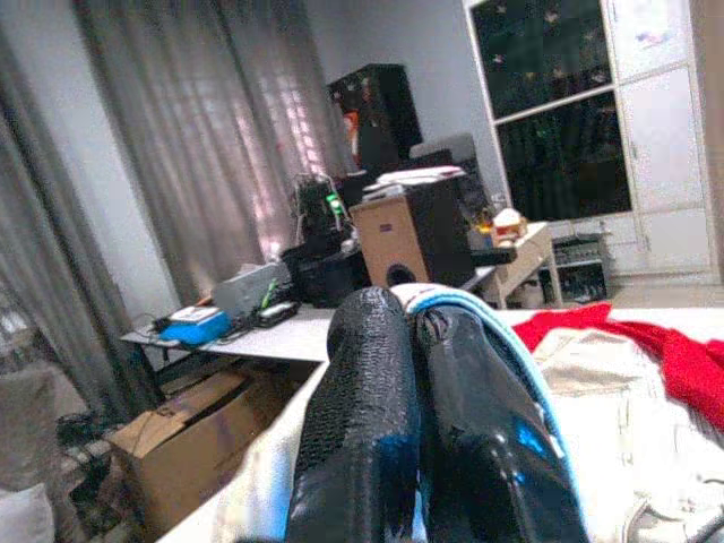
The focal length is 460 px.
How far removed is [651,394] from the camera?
59.2 centimetres

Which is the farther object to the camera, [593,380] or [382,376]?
[593,380]

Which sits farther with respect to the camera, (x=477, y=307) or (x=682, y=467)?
(x=682, y=467)

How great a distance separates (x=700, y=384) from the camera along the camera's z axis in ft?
1.851

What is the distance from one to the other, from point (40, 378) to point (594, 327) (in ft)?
4.031

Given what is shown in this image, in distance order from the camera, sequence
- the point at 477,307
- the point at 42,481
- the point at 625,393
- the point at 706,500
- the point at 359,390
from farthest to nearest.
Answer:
the point at 42,481 → the point at 625,393 → the point at 706,500 → the point at 477,307 → the point at 359,390

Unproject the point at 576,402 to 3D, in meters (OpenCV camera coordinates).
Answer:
(0.292, 0.179, 0.627)

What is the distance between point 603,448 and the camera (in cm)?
55.5

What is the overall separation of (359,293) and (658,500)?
20.78 inches

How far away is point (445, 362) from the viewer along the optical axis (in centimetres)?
7.1

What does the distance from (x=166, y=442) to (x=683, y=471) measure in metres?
1.227

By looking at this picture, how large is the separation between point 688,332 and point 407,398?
0.933 meters

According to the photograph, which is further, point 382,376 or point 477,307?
point 477,307

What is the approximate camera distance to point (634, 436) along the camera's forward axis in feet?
1.832

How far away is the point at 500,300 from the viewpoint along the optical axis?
150.9cm

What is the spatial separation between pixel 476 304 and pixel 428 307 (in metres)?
0.020

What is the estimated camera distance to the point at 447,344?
0.074m

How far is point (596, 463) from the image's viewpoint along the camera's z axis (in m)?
0.535

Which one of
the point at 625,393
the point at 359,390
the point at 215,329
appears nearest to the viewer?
the point at 359,390

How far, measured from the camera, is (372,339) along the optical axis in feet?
0.246

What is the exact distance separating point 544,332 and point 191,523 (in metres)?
0.694

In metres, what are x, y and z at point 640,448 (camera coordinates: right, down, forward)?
(0.331, 0.210, 0.543)

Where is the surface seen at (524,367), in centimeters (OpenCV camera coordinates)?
(3.9, 2.3, 11.1)
